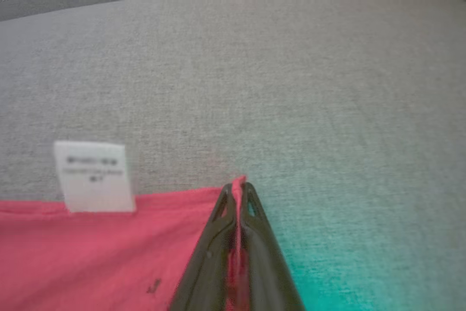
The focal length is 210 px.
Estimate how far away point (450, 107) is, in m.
0.13
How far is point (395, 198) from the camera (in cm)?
10.2
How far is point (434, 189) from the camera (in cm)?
10.4
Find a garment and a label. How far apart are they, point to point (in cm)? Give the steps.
Garment: pixel (50, 258), depth ≈ 8.6 cm
Label: pixel (92, 171), depth ≈ 9.1 cm
Gap across the image ≈ 4.0 cm
Depth gap = 9.1 - 8.6 = 0.5 cm
Total distance = √(gap across the image² + depth gap²) = √(4.0² + 0.5²) = 4.0 cm
